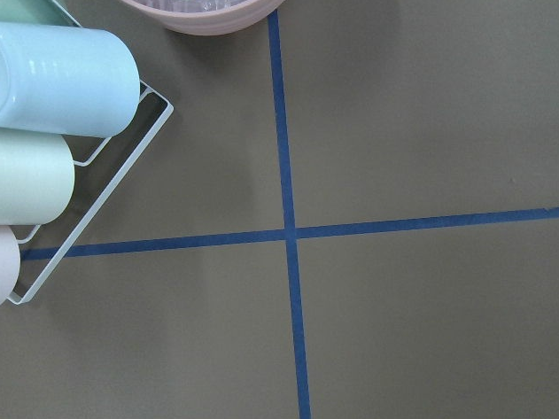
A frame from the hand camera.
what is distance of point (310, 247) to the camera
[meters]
0.375 m
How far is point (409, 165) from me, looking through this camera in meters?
0.377 m
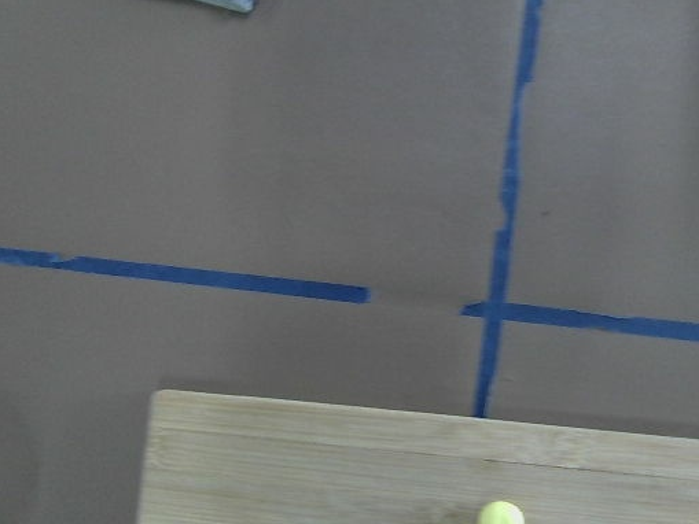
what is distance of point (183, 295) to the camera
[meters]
0.389 m
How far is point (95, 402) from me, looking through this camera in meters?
0.393 m
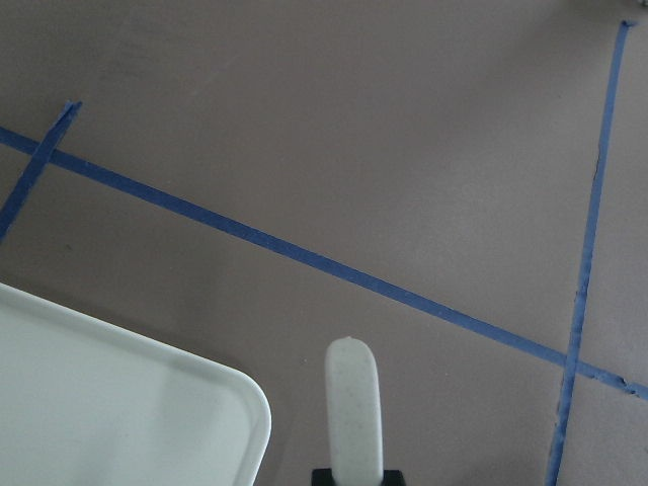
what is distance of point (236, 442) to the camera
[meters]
0.287 m
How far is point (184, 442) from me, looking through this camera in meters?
0.281 m
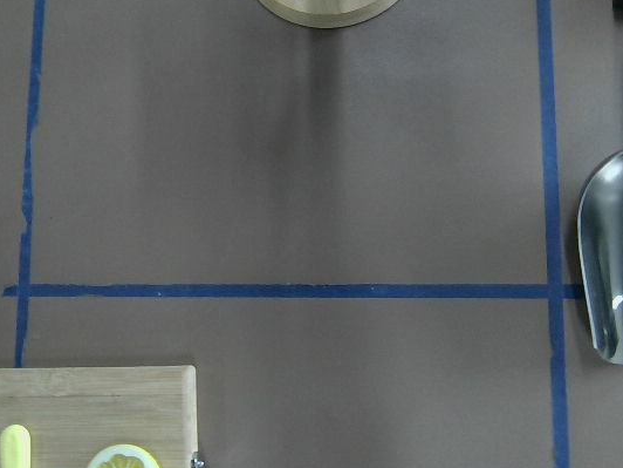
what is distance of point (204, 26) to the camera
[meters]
0.431 m
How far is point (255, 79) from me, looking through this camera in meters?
0.422 m
